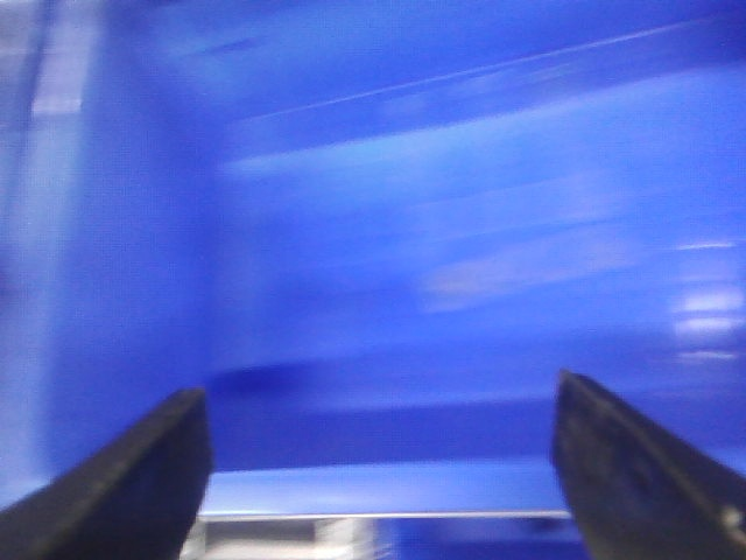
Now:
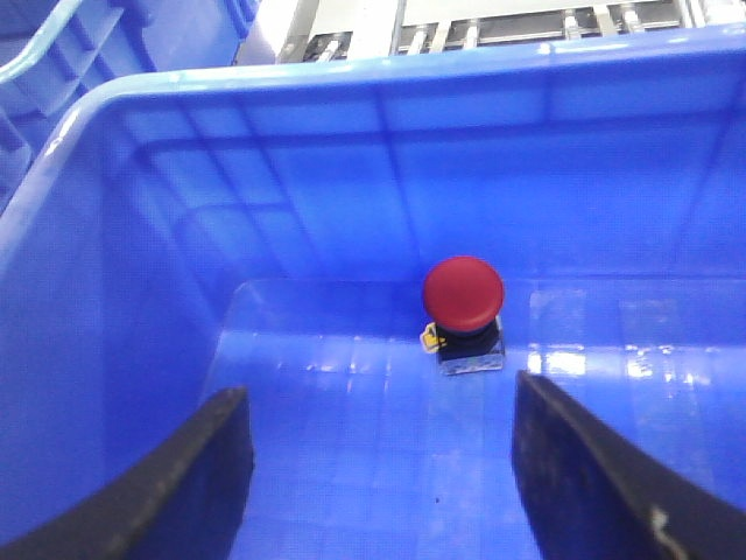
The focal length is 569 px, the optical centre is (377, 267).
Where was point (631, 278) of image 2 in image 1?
[559, 39]
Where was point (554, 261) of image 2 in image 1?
[496, 37]
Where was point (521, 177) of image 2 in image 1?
out of view
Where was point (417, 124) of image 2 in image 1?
out of view
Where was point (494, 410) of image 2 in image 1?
[464, 161]
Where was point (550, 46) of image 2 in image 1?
out of view
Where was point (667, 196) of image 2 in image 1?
out of view
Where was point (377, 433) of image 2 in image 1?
[381, 197]
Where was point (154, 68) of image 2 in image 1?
out of view
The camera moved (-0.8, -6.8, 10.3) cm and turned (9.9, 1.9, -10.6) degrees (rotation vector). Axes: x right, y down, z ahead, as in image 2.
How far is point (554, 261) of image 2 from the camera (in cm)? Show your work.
Match in image 1: (496, 37)
Lens distortion: small
Corrected for the turn = (496, 37) rotated by (-9.9, -1.9, 10.6) degrees = (500, 168)
Parallax in y = 168 - 261 = -93 px
Pixels from centre = 168 - 267 = -99 px
Depth = (focal length × move down - pixels from centre × move ahead) / parallax = (569 × (-6.8) - (-99) × 10.3) / (-93) = (-3869.2 - (-1019.7)) / (-93) = -2849.5 / (-93) = 30.6 cm
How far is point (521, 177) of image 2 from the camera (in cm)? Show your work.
Match in image 1: out of view, so can't triangulate
Depth by eye ≈ 26.4 cm
